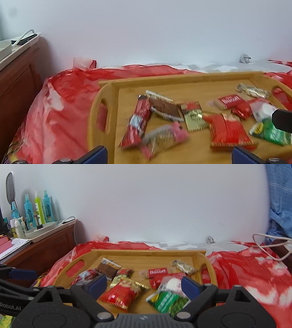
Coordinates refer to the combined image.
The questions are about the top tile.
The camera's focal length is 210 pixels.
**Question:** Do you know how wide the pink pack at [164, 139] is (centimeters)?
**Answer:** 3.2 centimeters.

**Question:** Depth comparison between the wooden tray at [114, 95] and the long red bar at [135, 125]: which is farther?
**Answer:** The wooden tray.

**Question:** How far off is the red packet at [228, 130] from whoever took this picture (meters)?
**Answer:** 0.253 meters.

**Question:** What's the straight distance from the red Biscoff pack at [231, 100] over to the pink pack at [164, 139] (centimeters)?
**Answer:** 16.6 centimeters.

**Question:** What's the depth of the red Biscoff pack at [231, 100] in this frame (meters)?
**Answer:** 0.367 meters.

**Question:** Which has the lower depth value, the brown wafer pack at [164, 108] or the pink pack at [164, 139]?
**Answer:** The pink pack.

